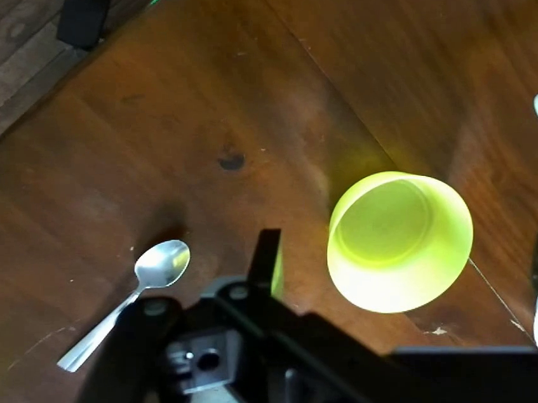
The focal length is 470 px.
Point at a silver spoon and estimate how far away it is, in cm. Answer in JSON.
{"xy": [162, 263], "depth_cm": 38.0}
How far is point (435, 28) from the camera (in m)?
0.358
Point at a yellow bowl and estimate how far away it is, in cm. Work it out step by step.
Location: (402, 231)
Edge pixels: (329, 232), (468, 255)
Size in the image = √((468 - 329)² + (255 - 232)²) = 141 px
Actual size ≈ 11.5 cm
Depth = focal length × actual size / size in the image = 470 × 11.5 / 141 = 38.3 cm
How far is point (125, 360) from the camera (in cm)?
9.0
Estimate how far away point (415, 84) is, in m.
0.370
